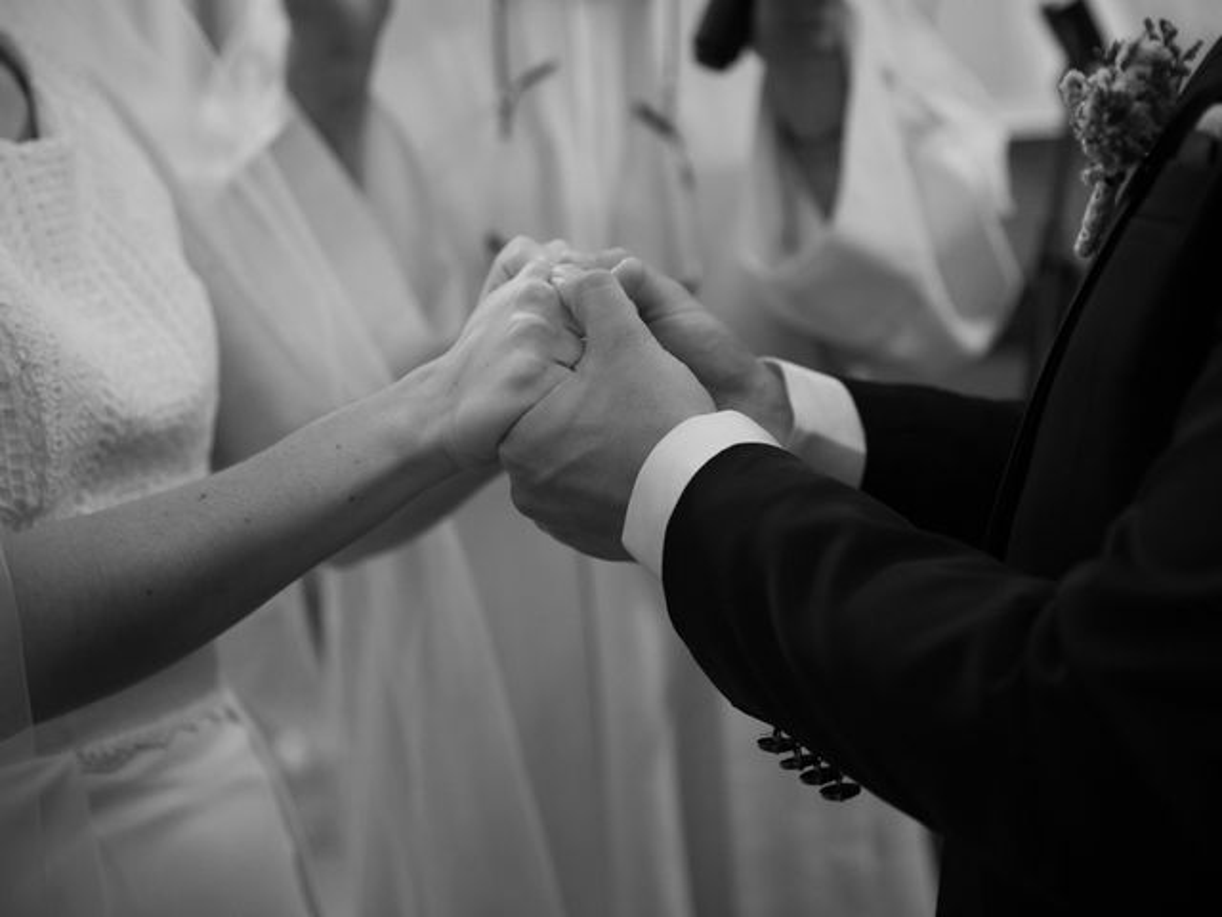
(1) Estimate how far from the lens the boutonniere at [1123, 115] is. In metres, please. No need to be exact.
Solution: Depth: 0.91m.
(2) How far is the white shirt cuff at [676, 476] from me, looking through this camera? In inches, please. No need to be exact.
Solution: About 36in from the camera.
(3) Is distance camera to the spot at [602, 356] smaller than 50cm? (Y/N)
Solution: N
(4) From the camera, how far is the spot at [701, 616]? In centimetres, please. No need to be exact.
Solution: 89cm or so.
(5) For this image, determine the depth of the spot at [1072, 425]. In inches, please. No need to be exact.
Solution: About 34in.
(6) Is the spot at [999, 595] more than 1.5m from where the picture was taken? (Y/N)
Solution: N
